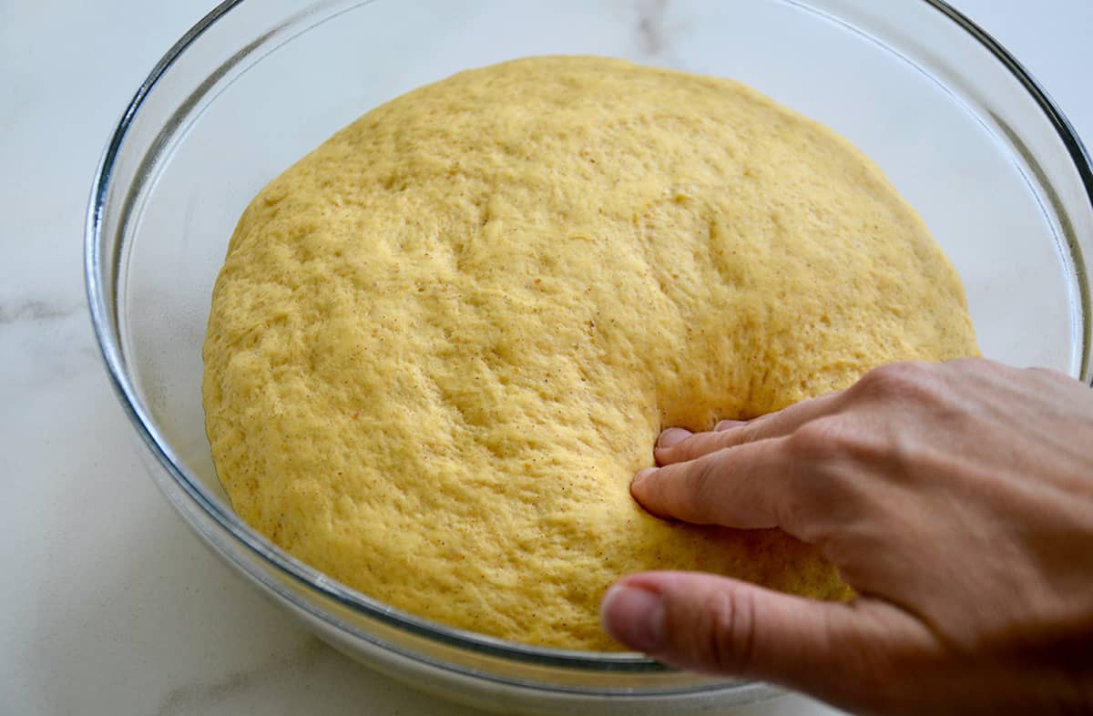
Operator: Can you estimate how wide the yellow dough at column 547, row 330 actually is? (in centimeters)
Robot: 20.0 cm.
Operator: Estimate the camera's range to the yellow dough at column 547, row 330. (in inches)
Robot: 14.2 in.
